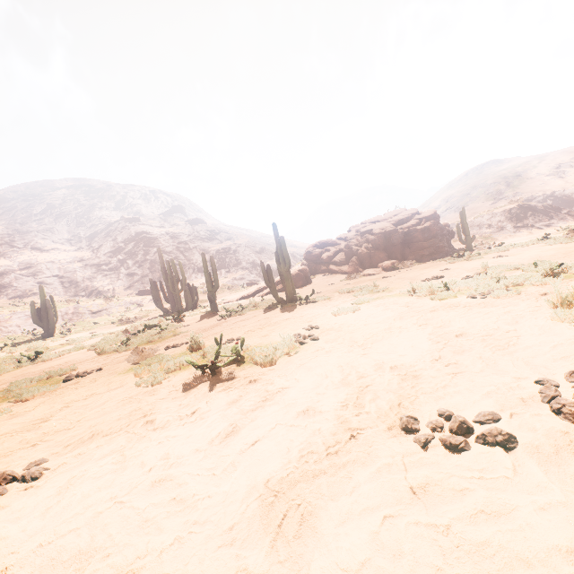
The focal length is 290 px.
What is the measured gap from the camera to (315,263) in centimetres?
2664

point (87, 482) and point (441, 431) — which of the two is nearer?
point (441, 431)

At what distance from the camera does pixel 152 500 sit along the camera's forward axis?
218 centimetres

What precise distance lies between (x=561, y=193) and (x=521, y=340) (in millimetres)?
64656

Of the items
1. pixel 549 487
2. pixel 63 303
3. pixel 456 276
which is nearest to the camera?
pixel 549 487

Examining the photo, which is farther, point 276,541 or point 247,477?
point 247,477

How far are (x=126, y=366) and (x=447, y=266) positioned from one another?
14.0 m

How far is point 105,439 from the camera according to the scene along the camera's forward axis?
3.33 metres

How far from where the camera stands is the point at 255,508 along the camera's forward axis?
1.89m

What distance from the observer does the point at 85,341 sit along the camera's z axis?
603 inches

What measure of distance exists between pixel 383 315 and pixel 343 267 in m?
17.1

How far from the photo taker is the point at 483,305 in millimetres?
5699

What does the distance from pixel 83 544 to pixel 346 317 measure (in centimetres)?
646

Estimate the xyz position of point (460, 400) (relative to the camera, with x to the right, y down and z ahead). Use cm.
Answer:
(157, 103, 260)

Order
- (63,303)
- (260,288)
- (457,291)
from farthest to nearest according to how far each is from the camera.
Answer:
(63,303) > (260,288) > (457,291)

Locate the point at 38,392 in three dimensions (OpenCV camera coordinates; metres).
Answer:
(-5.37, 2.27, 6.19)

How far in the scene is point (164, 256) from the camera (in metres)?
56.1

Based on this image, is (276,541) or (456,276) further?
(456,276)

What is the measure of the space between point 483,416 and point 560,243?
52.0 feet

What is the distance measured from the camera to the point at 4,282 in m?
46.1

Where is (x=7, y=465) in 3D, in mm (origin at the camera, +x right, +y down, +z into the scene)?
(-3139, 2000, 3225)

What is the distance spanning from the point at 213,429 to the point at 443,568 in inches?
91.9

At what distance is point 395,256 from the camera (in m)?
22.0
